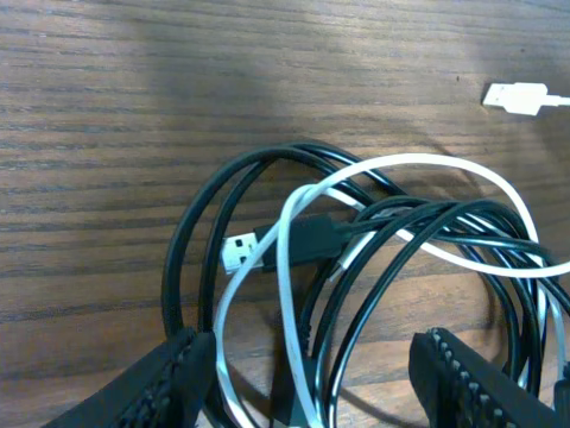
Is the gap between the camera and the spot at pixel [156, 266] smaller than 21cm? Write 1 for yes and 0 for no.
1
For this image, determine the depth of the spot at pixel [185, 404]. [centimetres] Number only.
7
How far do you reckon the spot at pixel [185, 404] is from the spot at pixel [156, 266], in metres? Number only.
0.07
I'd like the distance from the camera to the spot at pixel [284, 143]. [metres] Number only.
0.15
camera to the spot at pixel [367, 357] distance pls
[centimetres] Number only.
15
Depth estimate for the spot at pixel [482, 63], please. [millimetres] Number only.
194
